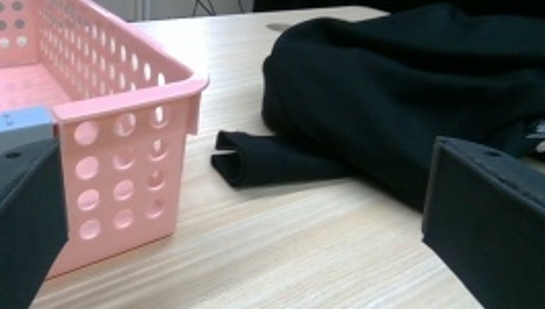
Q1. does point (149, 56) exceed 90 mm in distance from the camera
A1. Yep

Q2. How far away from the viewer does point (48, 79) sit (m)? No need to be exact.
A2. 0.35 m

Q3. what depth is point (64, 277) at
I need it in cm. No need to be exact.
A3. 18 cm

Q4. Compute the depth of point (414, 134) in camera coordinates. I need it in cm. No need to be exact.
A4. 28 cm

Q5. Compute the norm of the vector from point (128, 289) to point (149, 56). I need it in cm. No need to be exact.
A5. 10 cm

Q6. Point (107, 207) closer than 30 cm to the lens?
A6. Yep

